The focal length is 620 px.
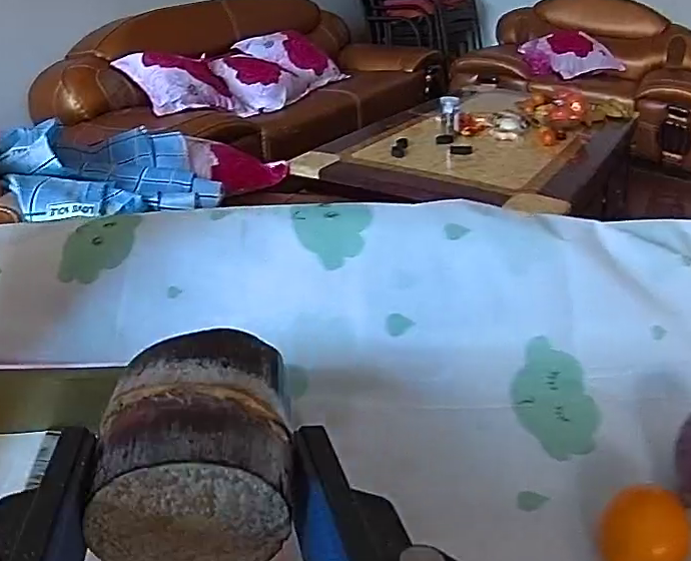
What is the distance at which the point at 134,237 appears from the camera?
335 mm

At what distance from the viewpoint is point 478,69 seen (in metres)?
3.274

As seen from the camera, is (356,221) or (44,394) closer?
(44,394)

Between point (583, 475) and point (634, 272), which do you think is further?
point (634, 272)

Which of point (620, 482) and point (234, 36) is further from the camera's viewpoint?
point (234, 36)

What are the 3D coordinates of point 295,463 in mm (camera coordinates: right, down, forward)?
(-8, 33, 107)

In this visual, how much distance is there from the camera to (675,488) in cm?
23.7

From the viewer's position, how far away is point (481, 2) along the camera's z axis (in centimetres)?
399.1

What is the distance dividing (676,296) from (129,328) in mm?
299

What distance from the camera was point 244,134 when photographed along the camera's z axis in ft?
7.239

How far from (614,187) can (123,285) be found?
200.7cm

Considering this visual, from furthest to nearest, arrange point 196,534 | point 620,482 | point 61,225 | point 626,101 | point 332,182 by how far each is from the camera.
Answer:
1. point 626,101
2. point 332,182
3. point 61,225
4. point 620,482
5. point 196,534

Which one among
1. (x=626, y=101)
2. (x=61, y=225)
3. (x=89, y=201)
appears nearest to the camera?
(x=61, y=225)

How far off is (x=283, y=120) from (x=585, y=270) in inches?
87.33

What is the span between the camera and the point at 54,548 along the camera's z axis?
7.5cm

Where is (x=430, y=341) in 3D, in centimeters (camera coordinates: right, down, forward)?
(4.3, 3.0, 31.0)

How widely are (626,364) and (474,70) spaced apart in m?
3.273

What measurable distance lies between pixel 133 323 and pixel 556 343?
22.2cm

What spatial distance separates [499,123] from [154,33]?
5.291 feet

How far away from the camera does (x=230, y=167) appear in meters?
1.577

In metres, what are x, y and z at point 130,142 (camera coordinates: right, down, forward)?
(-0.529, -0.350, 1.454)

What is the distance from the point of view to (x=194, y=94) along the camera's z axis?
225.3cm

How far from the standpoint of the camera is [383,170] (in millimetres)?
1598
